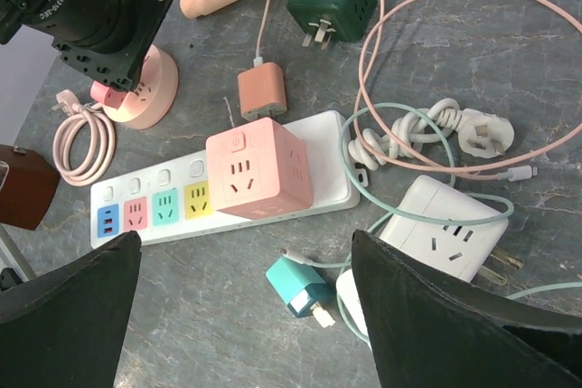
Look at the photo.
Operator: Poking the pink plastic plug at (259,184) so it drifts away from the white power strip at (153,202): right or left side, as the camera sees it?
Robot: left
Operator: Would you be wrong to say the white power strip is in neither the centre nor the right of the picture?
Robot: no
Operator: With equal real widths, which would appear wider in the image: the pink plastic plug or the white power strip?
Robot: the pink plastic plug
